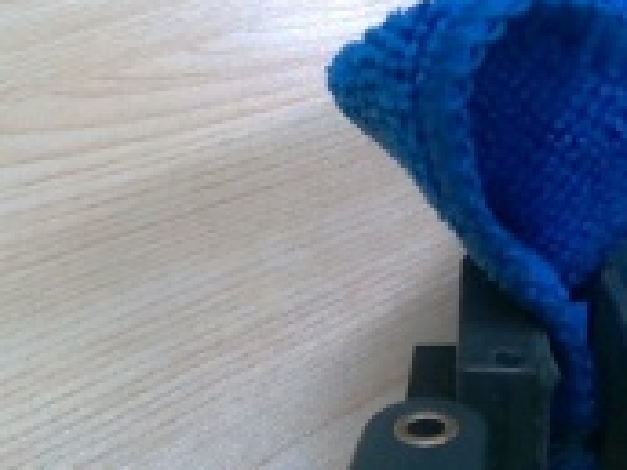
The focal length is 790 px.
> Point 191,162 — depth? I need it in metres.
~0.19 m
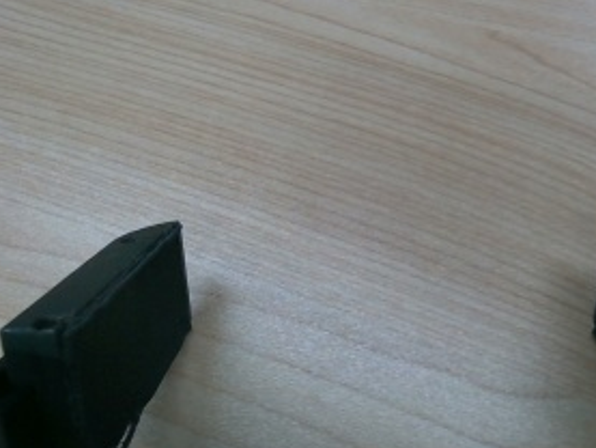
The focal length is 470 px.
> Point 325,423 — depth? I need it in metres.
~0.09 m
